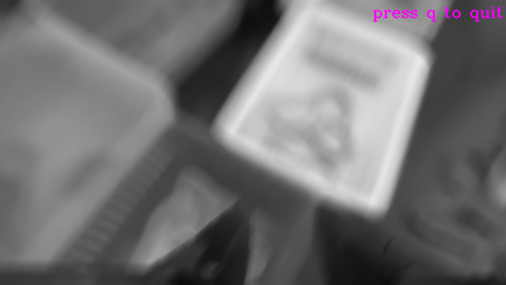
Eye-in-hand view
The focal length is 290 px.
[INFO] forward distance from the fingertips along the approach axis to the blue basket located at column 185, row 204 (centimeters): 9.7
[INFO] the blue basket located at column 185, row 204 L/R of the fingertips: left
